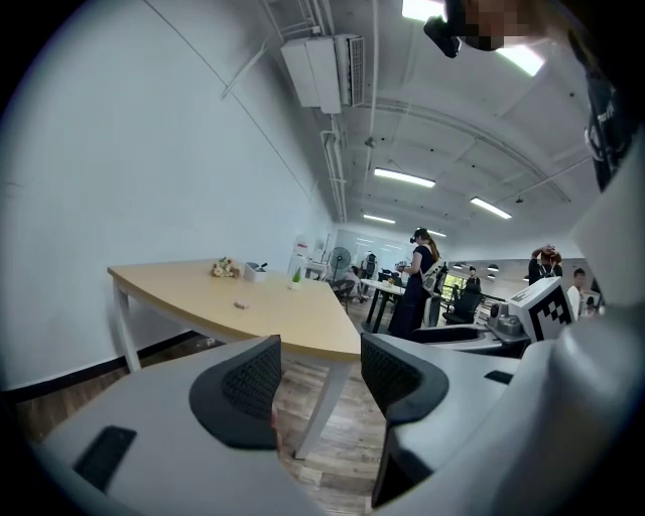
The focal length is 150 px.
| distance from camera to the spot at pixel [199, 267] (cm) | 75 |
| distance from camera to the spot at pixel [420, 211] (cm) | 479 |
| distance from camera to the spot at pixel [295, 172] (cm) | 234 |
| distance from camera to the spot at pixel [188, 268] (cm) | 68 |
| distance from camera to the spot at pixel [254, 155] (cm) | 135 |
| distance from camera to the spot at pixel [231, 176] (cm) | 117 |
